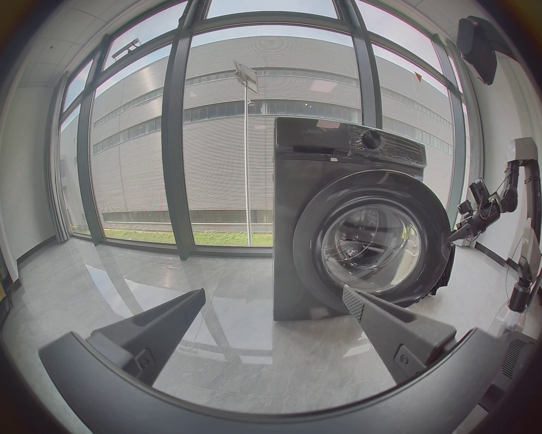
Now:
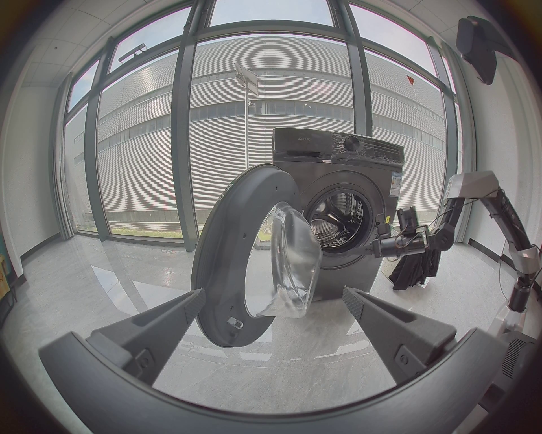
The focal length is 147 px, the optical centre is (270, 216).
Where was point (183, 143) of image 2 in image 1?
[176, 141]
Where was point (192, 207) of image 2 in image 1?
[186, 209]
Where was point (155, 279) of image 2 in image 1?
[147, 289]
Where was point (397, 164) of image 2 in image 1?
[419, 166]
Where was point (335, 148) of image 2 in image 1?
[352, 144]
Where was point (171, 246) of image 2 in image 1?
[165, 252]
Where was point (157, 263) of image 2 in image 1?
[150, 271]
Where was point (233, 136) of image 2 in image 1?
[230, 133]
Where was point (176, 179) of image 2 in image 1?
[168, 181]
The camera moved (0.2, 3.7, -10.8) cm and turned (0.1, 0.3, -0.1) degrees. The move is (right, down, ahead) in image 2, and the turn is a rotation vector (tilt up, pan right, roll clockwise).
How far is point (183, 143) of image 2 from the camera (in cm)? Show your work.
In image 1: (176, 141)
Lens distortion: too large to triangulate
Estimated depth ≈ 99.7 cm
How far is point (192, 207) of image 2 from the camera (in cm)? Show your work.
In image 1: (186, 209)
Lens distortion: too large to triangulate
Estimated depth ≈ 121.2 cm
